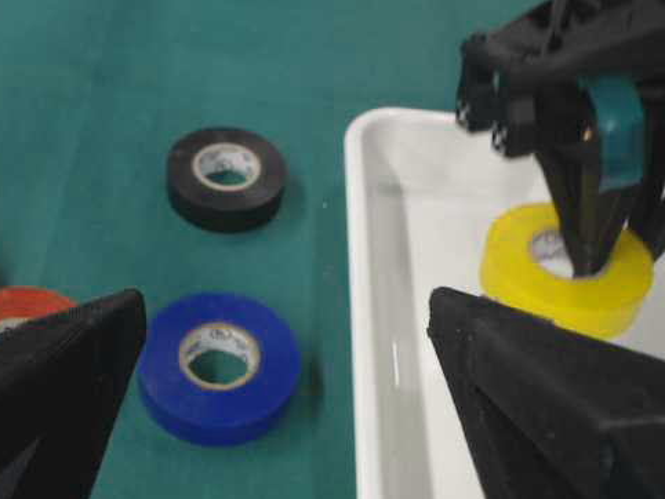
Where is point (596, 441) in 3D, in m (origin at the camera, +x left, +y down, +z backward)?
(-0.026, 0.019, -0.087)

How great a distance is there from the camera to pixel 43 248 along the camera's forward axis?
0.45m

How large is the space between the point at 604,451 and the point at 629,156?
24.7 cm

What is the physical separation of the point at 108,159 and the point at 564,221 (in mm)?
265

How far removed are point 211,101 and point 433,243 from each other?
0.17m

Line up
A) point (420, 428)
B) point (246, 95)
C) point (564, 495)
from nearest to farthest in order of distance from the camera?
point (564, 495) → point (420, 428) → point (246, 95)

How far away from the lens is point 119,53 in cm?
56.4

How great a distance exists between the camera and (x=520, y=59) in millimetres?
322

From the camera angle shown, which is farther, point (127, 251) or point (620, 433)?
point (127, 251)

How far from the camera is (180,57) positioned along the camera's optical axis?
571 millimetres

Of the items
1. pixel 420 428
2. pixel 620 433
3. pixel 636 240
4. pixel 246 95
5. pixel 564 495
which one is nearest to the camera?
pixel 620 433

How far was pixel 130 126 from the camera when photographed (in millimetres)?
521

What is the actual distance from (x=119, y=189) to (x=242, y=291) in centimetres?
9.5

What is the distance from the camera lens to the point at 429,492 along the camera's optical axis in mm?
391

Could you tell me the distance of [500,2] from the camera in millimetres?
674

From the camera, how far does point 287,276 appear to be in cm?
46.3

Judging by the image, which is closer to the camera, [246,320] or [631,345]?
[246,320]

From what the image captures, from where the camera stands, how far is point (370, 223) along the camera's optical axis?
1.466ft

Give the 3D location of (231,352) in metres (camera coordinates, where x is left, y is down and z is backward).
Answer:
(0.048, 0.049, -0.424)

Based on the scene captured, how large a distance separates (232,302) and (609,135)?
0.19 metres

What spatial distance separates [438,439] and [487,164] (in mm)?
178

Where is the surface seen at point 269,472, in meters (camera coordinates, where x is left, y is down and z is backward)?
(0.027, 0.097, -0.387)
